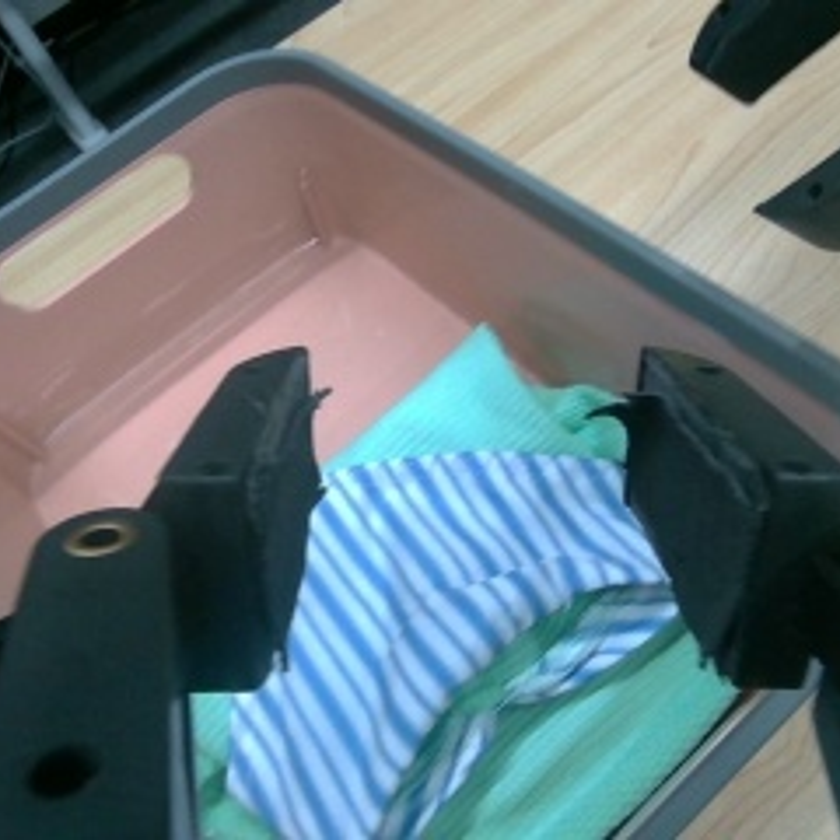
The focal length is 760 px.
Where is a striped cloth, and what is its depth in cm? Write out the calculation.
Location: (463, 540)
Endpoints: (233, 771), (600, 463)
Apparent span = √((600 − 233)² + (771 − 463)²) = 479 px
True span ≈ 13.7 cm
Depth = focal length × true span ÷ apparent span = 760 × 13.7 ÷ 479 = 21.7 cm
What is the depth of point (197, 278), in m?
0.316
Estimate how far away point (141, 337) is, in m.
0.315
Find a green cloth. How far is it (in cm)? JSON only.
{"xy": [586, 747], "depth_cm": 20.4}
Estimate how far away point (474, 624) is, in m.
0.196
